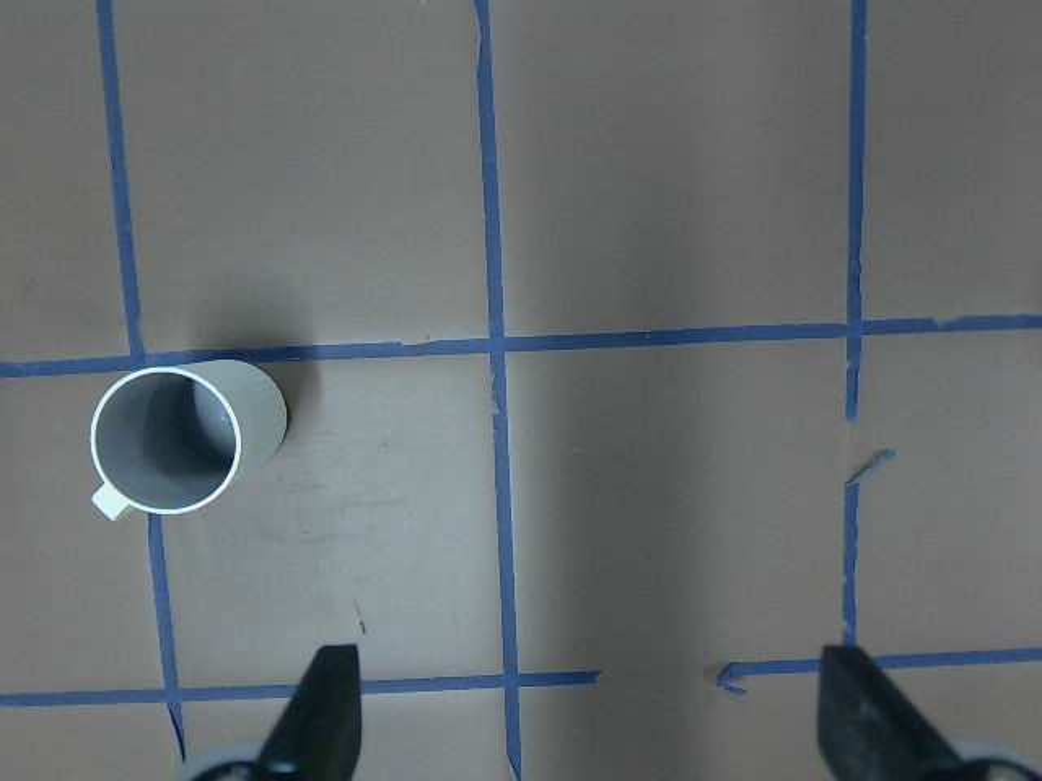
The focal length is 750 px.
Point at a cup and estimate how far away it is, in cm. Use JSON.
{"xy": [179, 431], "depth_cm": 51.0}
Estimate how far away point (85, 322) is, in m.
0.50
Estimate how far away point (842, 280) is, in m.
0.50
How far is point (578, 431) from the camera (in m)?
0.51
